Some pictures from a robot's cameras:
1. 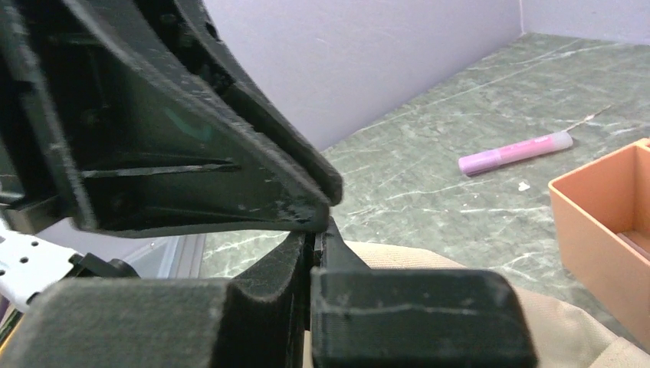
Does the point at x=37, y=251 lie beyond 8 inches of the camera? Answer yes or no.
Yes
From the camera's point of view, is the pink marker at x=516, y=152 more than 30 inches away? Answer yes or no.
No
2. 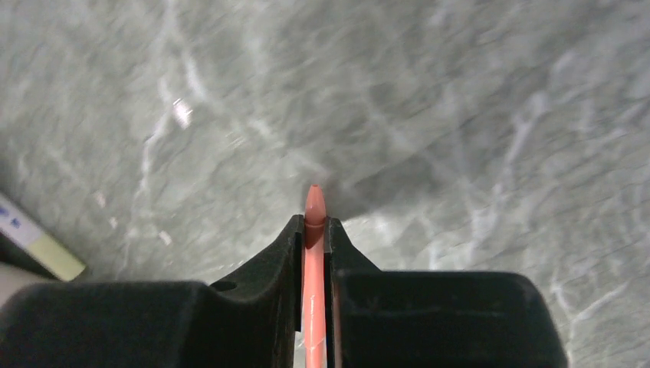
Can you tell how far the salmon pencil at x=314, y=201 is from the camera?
The camera sees the salmon pencil at x=314, y=201 at a depth of 5.6 inches.
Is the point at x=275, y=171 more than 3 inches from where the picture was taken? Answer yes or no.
Yes
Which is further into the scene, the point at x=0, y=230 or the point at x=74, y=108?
Comparing the point at x=0, y=230 with the point at x=74, y=108, the object at greater depth is the point at x=0, y=230.
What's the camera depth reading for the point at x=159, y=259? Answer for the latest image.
The point at x=159, y=259 has a depth from the camera of 7.5 inches.
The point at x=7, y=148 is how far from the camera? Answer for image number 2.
The estimated depth of the point at x=7, y=148 from the camera is 6.8 inches.
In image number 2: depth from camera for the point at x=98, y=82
The distance between the lens and the point at x=98, y=82 is 5.7 inches.
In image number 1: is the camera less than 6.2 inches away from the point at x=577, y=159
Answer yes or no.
No
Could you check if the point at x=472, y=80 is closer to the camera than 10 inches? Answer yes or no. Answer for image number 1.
No
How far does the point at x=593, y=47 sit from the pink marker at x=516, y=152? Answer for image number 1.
The straight-line distance between the pink marker at x=516, y=152 and the point at x=593, y=47 is 10.3 inches.
